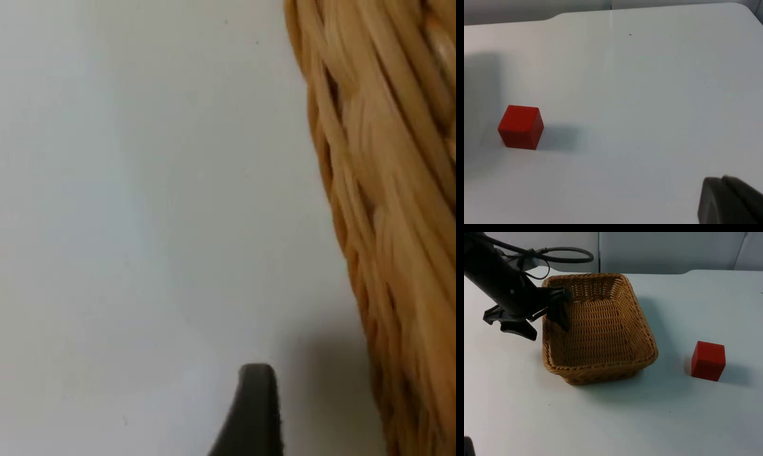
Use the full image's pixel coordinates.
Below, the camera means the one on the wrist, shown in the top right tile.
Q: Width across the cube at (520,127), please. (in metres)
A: 0.07m
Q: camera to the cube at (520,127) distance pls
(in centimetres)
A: 42cm
